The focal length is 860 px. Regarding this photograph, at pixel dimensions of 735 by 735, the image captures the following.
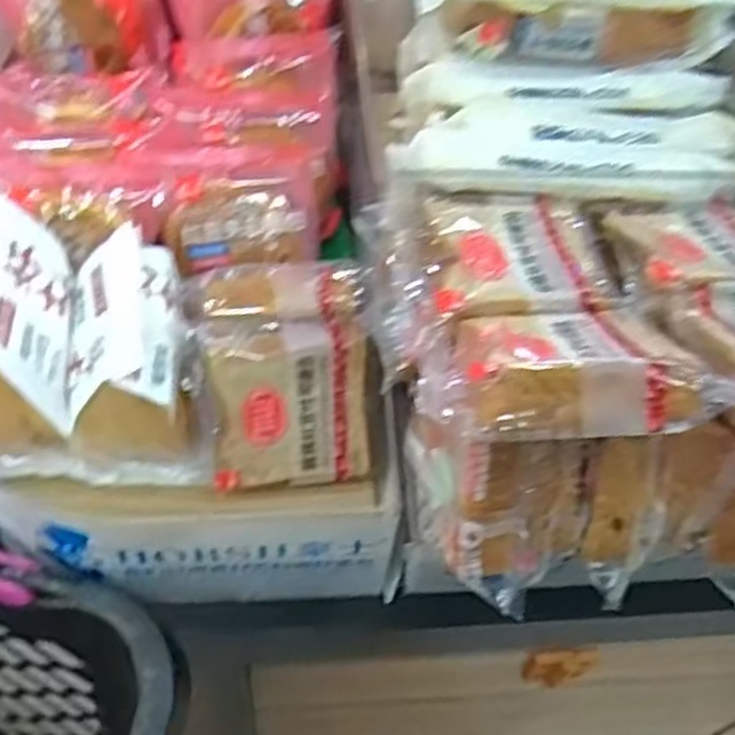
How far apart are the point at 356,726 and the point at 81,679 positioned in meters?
0.544

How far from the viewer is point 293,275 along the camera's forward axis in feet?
1.908

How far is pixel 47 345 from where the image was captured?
526 mm

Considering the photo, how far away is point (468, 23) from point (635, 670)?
0.840 meters

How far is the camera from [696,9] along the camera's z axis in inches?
25.15

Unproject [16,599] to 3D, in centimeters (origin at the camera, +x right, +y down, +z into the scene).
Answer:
(-21.5, 14.2, 52.9)

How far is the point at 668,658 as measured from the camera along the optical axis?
42.35 inches

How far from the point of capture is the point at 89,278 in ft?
1.826

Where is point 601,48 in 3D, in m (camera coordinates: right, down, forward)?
(0.176, -0.240, 0.649)

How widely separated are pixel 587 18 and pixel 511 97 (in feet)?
0.250

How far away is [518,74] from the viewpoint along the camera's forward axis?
656mm

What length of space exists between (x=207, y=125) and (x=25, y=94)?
5.88 inches

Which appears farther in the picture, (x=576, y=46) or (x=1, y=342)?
(x=576, y=46)

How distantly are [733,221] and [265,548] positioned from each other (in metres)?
0.368

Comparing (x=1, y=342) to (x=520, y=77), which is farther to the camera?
(x=520, y=77)

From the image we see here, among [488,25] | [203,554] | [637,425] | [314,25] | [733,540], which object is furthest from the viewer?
[314,25]

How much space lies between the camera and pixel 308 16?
0.697 m

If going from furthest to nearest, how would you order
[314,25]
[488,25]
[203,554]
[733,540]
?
1. [314,25]
2. [488,25]
3. [203,554]
4. [733,540]

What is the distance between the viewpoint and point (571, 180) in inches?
22.53

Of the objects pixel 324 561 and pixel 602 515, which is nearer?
pixel 602 515

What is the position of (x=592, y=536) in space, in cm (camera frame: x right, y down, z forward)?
(12.8, 9.6, 48.3)

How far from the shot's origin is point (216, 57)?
0.666 meters

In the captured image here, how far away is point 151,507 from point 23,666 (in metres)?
0.181
